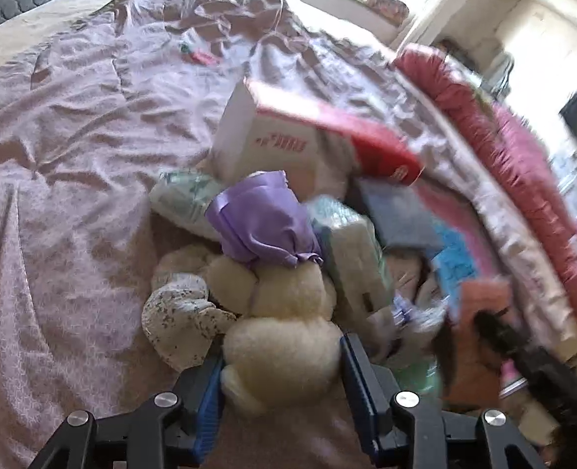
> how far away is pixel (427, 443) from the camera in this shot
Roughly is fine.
5 centimeters.
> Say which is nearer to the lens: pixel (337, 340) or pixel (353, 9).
Pixel (337, 340).
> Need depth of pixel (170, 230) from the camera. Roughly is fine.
18 centimeters.
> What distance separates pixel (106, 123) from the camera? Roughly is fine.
22 centimeters.
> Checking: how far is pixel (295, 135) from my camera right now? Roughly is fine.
21 centimeters.
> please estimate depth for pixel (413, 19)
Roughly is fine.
235 centimeters.
